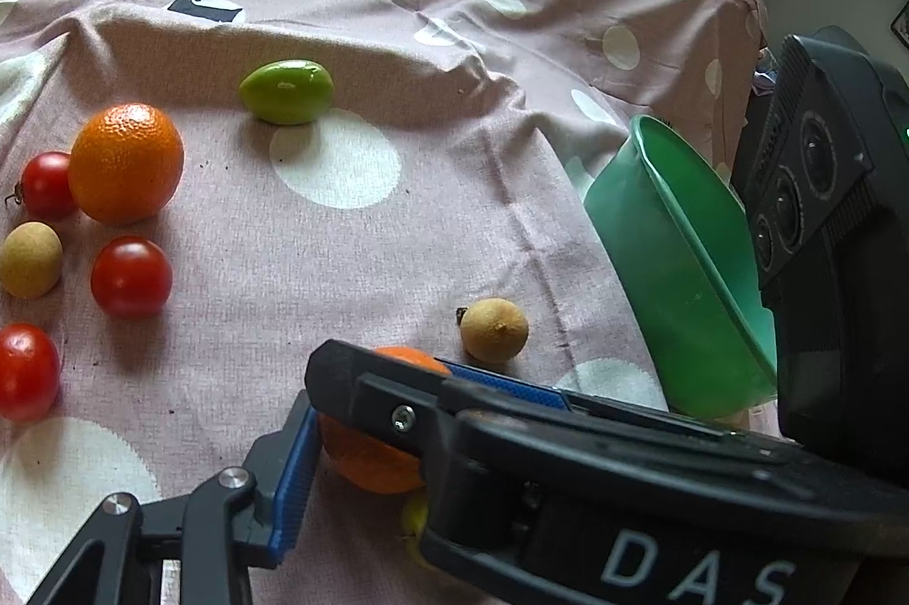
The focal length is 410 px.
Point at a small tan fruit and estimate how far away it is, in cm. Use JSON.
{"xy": [495, 328], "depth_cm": 15.0}
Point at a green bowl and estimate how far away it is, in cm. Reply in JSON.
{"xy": [671, 226], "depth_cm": 14.5}
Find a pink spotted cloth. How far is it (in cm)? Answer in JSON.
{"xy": [491, 38], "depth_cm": 34.3}
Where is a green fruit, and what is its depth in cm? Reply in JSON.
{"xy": [281, 92], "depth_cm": 16.9}
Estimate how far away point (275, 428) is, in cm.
12.2
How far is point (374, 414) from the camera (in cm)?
8.1
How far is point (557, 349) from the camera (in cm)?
16.8
